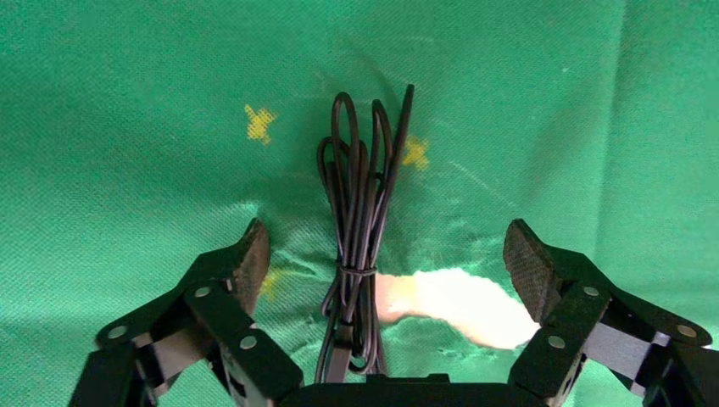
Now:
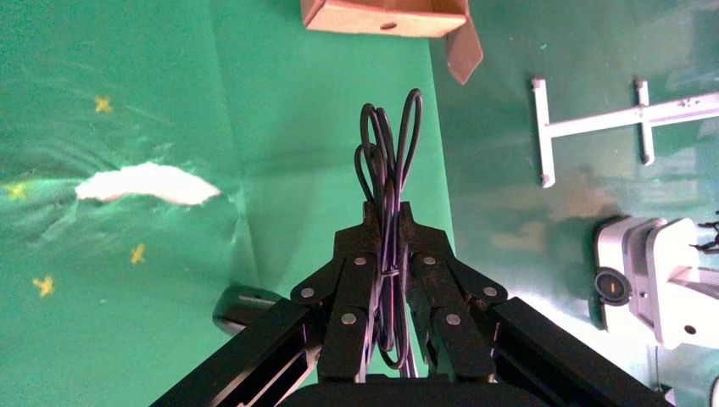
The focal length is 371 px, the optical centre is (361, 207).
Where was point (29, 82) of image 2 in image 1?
[320, 102]
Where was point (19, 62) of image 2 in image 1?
[315, 65]
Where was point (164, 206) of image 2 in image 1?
[461, 348]
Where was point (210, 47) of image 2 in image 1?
[609, 68]
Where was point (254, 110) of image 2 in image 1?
[646, 196]
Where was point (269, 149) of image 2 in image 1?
[648, 271]
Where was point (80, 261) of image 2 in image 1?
out of view
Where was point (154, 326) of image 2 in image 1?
out of view
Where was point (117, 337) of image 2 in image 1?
out of view
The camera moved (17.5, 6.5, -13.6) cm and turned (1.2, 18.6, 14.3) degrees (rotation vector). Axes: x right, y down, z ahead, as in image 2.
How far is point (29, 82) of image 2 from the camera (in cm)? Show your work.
Match in image 1: (320, 102)
Lens distortion: small
With the camera's turn undone = (320, 102) rotated by (-1.2, -18.6, -14.3) degrees = (163, 130)
Disparity in x = 163 - 29 = 134 px
Pixels from centre = 163 - 361 = -198 px
Depth = (focal length * move right - pixels from centre * move ahead) / disparity = (371 * 17.5 - (-198) * (-13.6)) / 134 = (6492.5 - 2692.8) / 134 = 3799.7 / 134 = 28.4 cm
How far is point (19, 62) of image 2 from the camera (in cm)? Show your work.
Match in image 1: (315, 65)
Lens distortion: small
With the camera's turn undone = (315, 65) rotated by (-1.2, -18.6, -14.3) degrees = (146, 91)
Disparity in x = 146 - 19 = 127 px
Pixels from centre = 146 - 361 = -215 px
Depth = (focal length * move right - pixels from centre * move ahead) / disparity = (371 * 17.5 - (-215) * (-13.6)) / 127 = (6492.5 - 2924) / 127 = 3568.5 / 127 = 28.1 cm
